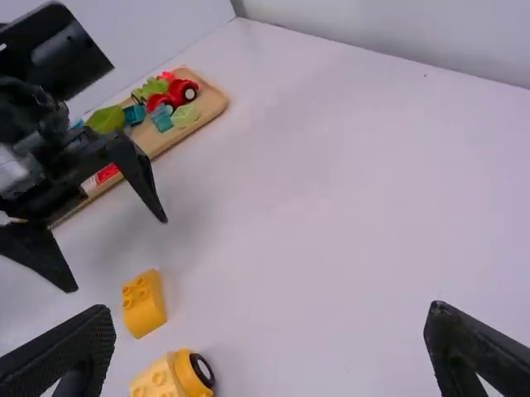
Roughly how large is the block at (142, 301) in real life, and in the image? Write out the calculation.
Actual size ~ 5.4 cm
Edges: (138, 275), (147, 332)
Size in pixels = sqrt((147 - 138)**2 + (332 - 275)**2) = 58 px
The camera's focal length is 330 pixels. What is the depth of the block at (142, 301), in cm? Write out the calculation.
Depth = focal length * actual size / size in pixels = 330 * 5.4 / 58 = 30.7 cm
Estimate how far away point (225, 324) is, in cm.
27.4
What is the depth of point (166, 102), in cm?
55.5
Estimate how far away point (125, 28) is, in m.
0.70
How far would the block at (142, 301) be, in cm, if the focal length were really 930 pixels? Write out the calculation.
Depth = focal length * actual size / size in pixels = 930 * 5.4 / 58 = 86.6 cm
